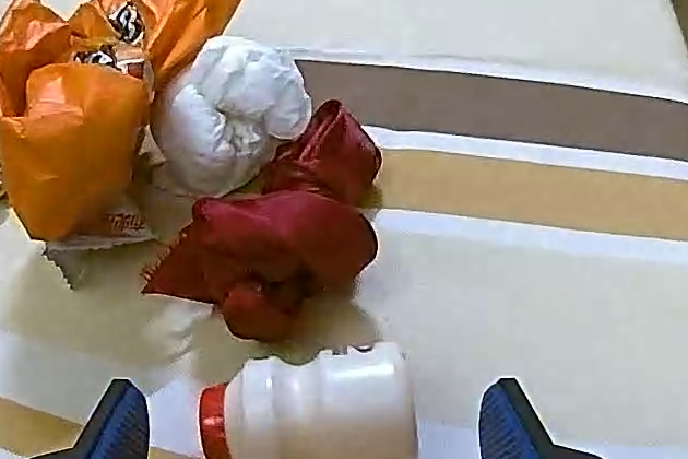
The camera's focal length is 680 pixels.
Is the white crumpled wad thinner than 50 mm across? Yes
If the red cap at pixel <215, 427> were picked up and set down at the orange plastic bag at pixel <84, 89>, which way would it have moved across the image: left or right? Left
The white crumpled wad: which way does the orange plastic bag at pixel <84, 89> have to move to get there, right or left? Right
With respect to the white crumpled wad, does the red cap at pixel <215, 427> appear down or up in the frame? Down
In the wrist camera image, which vertical direction is the orange plastic bag at pixel <84, 89> from the red cap at pixel <215, 427>? Reply with down or up. Up
